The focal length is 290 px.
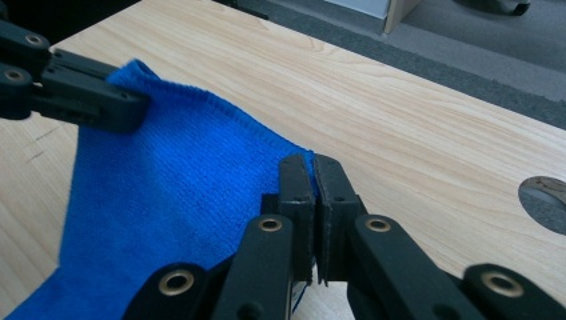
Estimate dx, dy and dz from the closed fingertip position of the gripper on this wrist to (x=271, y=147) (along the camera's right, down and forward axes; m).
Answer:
(-0.013, -0.011, 0.004)

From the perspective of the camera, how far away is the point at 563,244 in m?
0.198

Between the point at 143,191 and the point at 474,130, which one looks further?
the point at 474,130

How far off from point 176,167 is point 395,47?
138.3 centimetres

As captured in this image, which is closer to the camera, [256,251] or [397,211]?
[256,251]

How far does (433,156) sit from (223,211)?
20.3 cm

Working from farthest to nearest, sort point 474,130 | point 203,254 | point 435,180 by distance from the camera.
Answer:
point 474,130, point 435,180, point 203,254

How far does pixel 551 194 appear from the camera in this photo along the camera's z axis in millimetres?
221

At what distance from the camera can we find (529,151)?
24.5 centimetres

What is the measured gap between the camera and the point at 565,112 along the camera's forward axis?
102.2 centimetres

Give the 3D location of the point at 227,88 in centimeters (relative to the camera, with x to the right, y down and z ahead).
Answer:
(-5.8, -7.6, 31.0)

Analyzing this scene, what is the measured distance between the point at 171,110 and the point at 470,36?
1.580m

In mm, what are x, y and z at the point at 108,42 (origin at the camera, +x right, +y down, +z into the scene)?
(-226, -154, 376)

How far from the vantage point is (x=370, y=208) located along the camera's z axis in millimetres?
221

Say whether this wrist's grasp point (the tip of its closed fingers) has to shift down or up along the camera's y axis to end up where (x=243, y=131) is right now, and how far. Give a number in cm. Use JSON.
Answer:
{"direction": "up", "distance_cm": 1.9}

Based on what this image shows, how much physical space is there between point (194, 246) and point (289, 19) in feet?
5.112

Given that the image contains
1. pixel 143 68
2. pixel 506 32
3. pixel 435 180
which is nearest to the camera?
pixel 143 68

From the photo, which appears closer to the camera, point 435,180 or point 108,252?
point 108,252

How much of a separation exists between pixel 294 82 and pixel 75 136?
8.85 inches

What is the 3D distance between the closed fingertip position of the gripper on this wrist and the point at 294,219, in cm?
3.9

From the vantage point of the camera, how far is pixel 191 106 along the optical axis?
13.9 centimetres

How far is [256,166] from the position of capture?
114 millimetres

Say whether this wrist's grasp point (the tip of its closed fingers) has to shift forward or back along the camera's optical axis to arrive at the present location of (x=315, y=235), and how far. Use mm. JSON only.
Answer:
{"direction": "back", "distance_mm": 29}

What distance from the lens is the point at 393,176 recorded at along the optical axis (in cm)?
23.7

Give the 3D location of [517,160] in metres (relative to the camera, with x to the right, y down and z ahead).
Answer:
(0.195, 0.001, 0.239)

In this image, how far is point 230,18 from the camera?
0.397 meters

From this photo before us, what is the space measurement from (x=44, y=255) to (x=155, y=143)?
0.154 m
